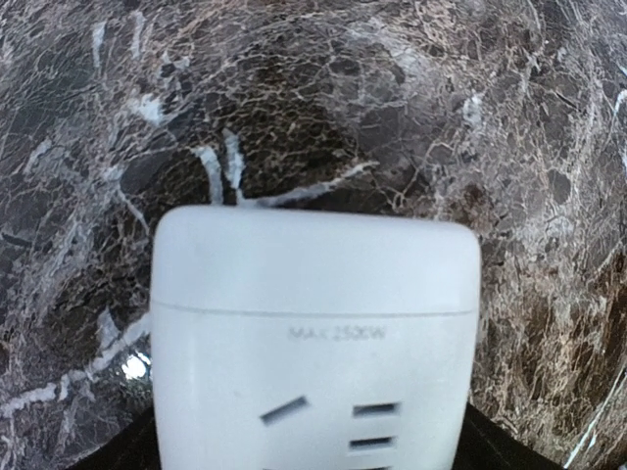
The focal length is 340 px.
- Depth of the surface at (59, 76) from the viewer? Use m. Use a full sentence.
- The surface at (59, 76) lies at roughly 0.095 meters from the camera.
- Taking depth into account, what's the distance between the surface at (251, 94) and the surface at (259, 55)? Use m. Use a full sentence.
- The straight-line distance between the surface at (251, 94) and the surface at (259, 55) is 0.016 meters.
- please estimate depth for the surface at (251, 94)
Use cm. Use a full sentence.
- The camera is separated from the surface at (251, 94) by 10.4 centimeters.
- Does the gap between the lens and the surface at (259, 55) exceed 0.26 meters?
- no
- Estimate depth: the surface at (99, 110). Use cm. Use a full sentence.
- The depth of the surface at (99, 110) is 9.7 centimeters.
